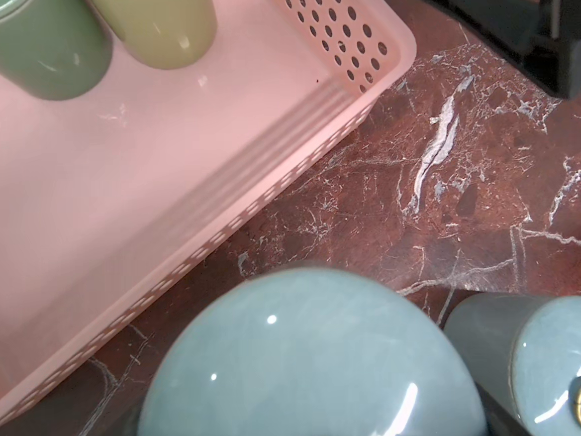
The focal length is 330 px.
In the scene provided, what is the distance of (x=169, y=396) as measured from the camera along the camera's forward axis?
0.226ft

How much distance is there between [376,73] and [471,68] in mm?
119

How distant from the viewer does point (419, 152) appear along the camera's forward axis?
0.887ft

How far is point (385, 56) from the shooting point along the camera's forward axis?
20.9cm

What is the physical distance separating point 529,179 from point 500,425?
0.27m

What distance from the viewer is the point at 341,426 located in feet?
0.21

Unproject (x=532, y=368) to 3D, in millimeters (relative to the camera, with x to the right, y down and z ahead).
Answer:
(121, 70, 162)

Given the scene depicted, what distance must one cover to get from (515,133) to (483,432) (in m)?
0.28

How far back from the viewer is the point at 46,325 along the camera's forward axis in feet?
0.80

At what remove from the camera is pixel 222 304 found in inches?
2.92

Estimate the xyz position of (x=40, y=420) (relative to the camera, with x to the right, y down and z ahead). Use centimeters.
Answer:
(-16.5, 12.5, 23.7)

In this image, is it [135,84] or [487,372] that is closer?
[487,372]

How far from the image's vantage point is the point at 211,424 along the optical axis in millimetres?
65

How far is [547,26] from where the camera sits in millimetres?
88

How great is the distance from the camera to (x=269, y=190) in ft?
0.60

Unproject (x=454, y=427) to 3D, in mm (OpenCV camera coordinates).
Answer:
(33, 39, 65)

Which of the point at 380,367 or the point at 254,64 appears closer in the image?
the point at 380,367

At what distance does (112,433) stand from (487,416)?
7.3cm

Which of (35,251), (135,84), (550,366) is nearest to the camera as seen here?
(550,366)

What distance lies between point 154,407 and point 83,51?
0.840 ft

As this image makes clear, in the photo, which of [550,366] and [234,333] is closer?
[234,333]

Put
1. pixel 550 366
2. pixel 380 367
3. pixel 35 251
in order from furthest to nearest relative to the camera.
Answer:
1. pixel 35 251
2. pixel 550 366
3. pixel 380 367
